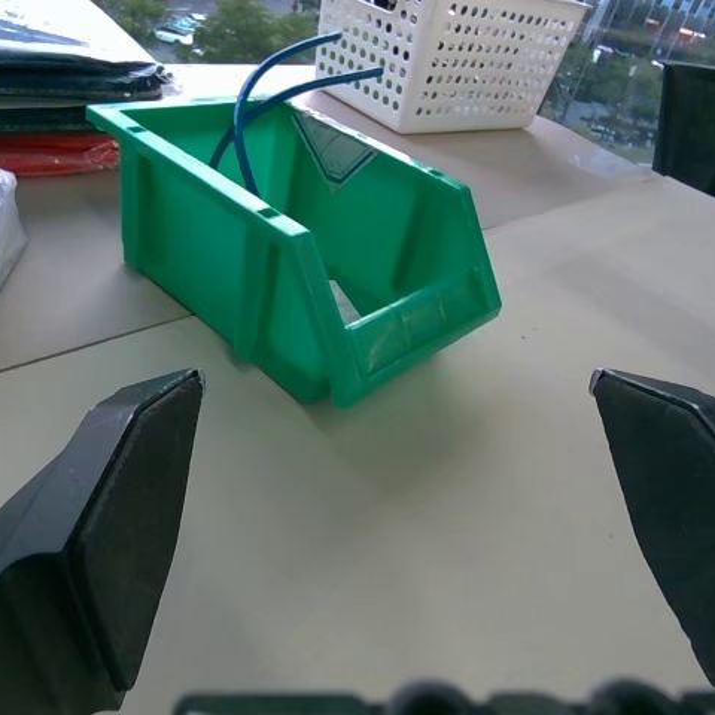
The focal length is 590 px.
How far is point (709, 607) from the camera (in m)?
0.072
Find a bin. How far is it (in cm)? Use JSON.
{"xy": [309, 259], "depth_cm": 21.9}
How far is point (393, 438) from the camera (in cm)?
25.7
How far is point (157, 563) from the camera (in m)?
0.079
